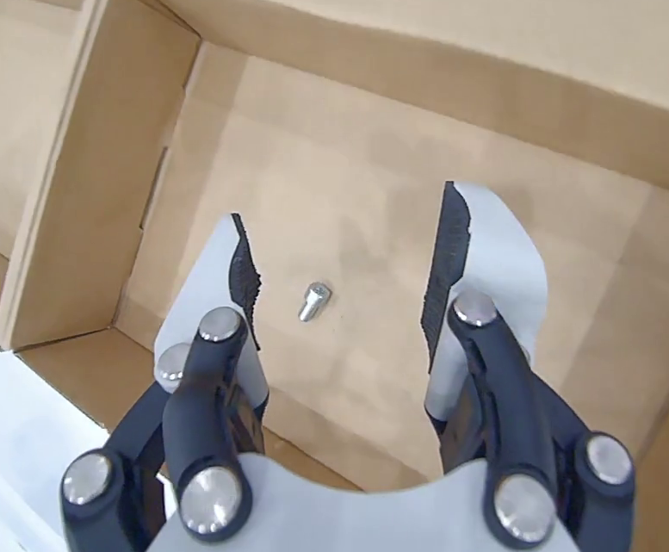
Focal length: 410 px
Operator: What's the depth of the small bolt at (312,300) in this frame (millimetres)?
Robot: 235 mm
Operator: Please give distance of pixel (133,232) from the small bolt at (312,300). Measure in millimetres.
Robot: 134 mm
Operator: Depth comparison between pixel (133,232) and pixel (88,126): which is farther?
Robot: pixel (133,232)
Operator: How much further from the camera does pixel (577,352) appear to be than pixel (530,426) (millimetres)?
Robot: 118 mm
Operator: need distance pixel (58,180) to pixel (416,325)
Measure in millimetres.
Robot: 203 mm
Operator: Tell me the distance from the viewpoint to pixel (416,325). Measure in millimetres.
Robot: 218 mm
